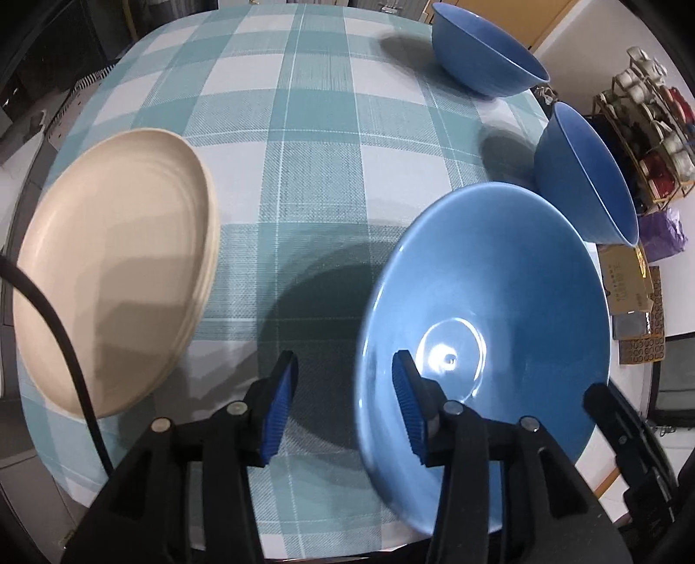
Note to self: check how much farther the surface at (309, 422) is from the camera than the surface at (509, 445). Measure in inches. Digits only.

3.5

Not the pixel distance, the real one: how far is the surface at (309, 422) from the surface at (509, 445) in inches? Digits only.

4.7

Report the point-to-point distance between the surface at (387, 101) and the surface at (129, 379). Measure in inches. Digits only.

12.1

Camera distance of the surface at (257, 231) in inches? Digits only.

6.5

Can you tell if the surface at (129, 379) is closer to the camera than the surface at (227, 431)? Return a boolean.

False

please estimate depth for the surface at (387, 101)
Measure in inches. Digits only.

8.3

